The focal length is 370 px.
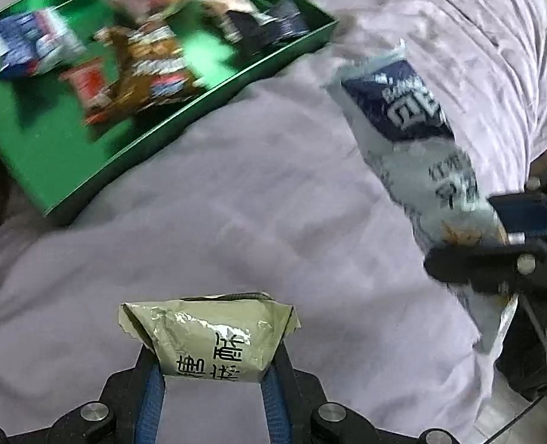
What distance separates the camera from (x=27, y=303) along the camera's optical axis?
159 mm

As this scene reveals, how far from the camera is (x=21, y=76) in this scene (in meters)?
0.231

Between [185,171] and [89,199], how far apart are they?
0.197 feet

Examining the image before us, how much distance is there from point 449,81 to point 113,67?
0.324m

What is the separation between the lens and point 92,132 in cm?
22.8

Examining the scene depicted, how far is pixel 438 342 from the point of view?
20.4 centimetres

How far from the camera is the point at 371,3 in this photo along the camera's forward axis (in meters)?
0.366

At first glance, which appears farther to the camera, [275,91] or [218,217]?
[275,91]

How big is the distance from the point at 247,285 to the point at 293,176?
77mm

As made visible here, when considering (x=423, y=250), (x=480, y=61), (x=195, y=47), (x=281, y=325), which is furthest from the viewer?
(x=480, y=61)

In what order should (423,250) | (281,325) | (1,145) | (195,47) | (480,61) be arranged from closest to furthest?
(281,325) < (423,250) < (1,145) < (195,47) < (480,61)

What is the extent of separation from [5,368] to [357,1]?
464 mm

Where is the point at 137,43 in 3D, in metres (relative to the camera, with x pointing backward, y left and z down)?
(-0.206, 0.083, -0.118)

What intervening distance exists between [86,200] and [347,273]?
15.8cm

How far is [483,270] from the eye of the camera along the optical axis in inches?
4.74

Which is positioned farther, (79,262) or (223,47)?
(223,47)

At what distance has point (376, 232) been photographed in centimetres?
22.8

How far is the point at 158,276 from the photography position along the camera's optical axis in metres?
0.185

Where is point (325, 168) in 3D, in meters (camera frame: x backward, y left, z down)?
(-0.240, -0.035, -0.035)

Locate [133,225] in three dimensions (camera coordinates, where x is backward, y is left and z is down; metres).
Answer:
(-0.191, 0.076, 0.001)

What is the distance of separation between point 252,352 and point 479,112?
374mm

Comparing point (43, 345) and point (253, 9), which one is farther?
point (253, 9)

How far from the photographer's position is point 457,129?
31.1cm
